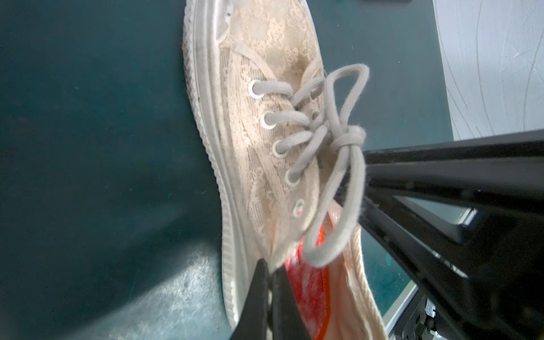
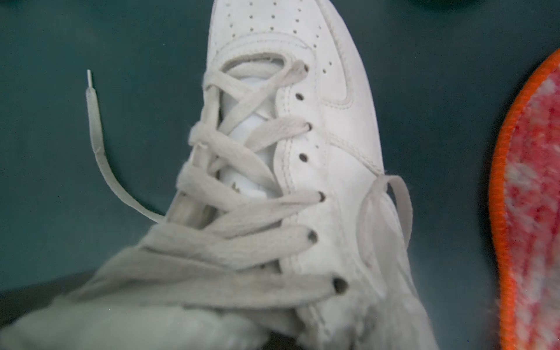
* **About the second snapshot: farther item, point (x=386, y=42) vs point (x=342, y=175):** point (x=386, y=42)
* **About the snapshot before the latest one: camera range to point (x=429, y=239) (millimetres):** 84
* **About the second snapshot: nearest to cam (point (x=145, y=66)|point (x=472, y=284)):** point (x=472, y=284)
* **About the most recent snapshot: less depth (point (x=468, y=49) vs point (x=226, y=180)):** point (x=226, y=180)
